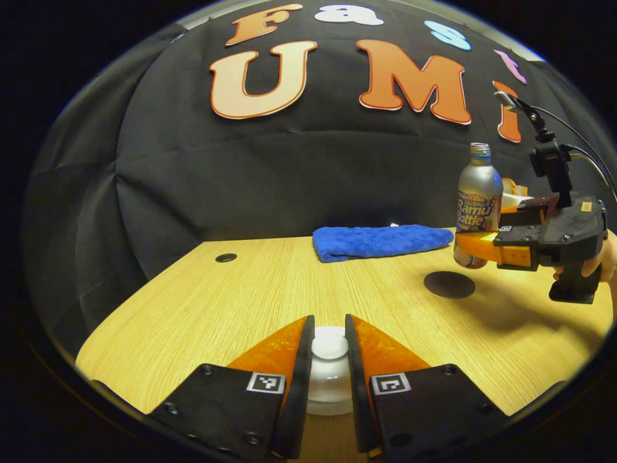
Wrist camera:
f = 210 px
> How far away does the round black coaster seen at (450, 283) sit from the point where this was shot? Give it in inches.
10.9 in
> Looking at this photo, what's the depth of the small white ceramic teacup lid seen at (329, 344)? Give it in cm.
10.5 cm
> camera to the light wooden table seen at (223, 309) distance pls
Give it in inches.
11.2 in
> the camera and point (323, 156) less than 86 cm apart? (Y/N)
Y
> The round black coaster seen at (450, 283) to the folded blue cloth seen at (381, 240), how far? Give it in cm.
20.7 cm
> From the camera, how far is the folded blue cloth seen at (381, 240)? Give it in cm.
45.7 cm
